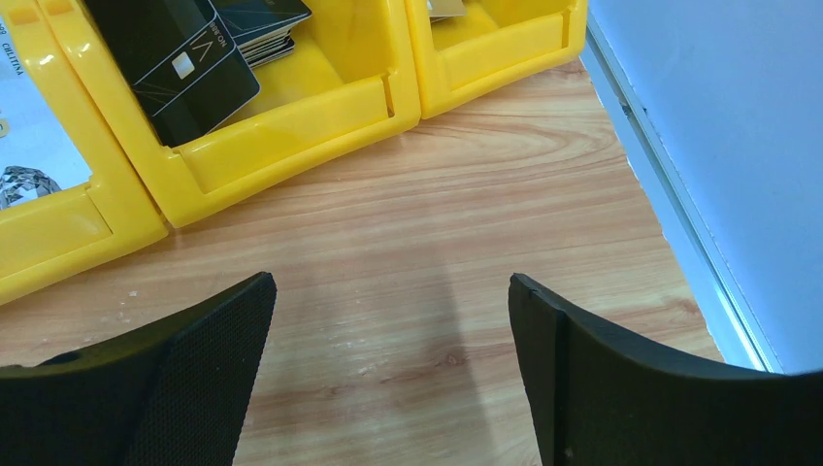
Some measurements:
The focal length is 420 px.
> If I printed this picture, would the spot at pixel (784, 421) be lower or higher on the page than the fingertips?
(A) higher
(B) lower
B
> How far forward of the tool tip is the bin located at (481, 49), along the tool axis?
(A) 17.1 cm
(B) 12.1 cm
B
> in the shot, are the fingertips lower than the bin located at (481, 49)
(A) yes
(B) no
A
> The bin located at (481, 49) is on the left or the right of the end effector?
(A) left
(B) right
B
